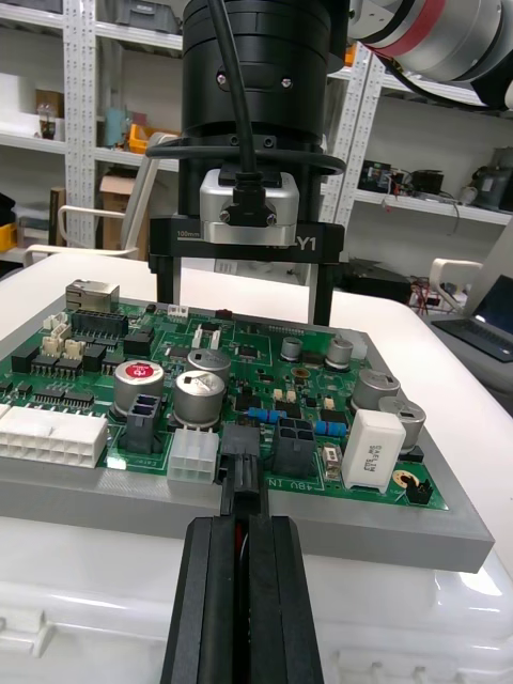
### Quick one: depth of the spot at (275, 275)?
about 2823 mm

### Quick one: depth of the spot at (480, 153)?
about 2709 mm

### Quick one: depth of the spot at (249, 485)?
about 113 mm

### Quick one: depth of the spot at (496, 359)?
about 1375 mm

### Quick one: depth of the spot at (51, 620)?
about 144 mm

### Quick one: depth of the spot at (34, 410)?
about 138 mm

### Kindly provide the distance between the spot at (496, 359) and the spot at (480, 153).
about 1974 mm

